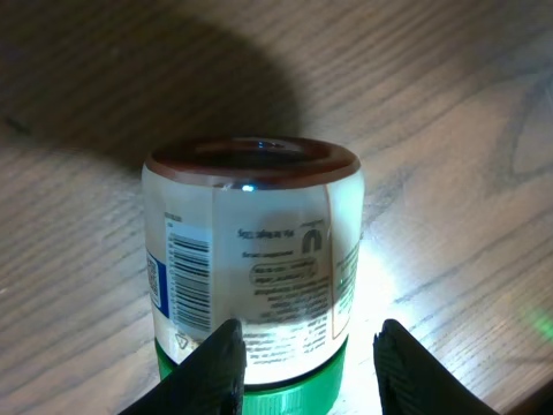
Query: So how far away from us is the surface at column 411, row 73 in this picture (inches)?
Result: 6.0
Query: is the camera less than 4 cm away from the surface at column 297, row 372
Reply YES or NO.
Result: NO
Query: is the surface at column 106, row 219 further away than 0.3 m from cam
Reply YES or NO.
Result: NO
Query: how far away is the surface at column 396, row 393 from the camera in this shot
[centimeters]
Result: 7.2
